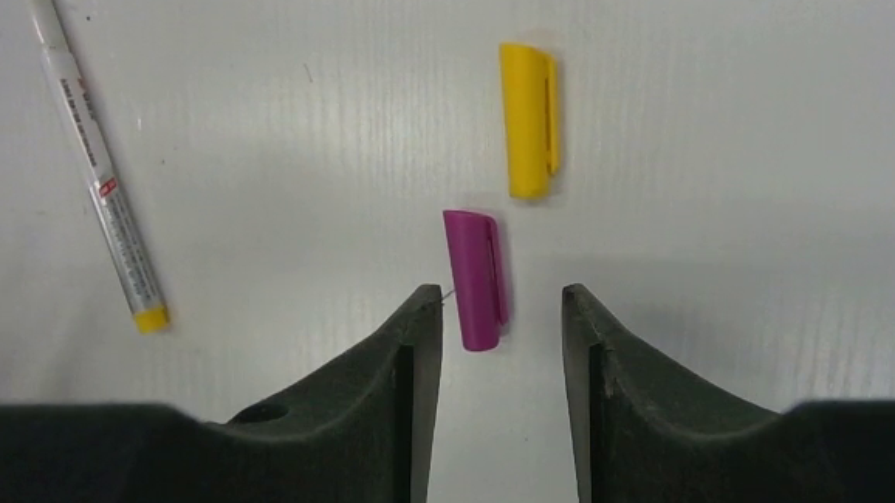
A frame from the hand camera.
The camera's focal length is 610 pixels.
[INFO] the yellow cap @ <528, 68> est. width (centimetres): 1.4
[INFO] the yellow cap @ <528, 68> range from camera (centimetres): 16.0
[INFO] true length of the yellow cap @ <528, 68> (centimetres): 4.0
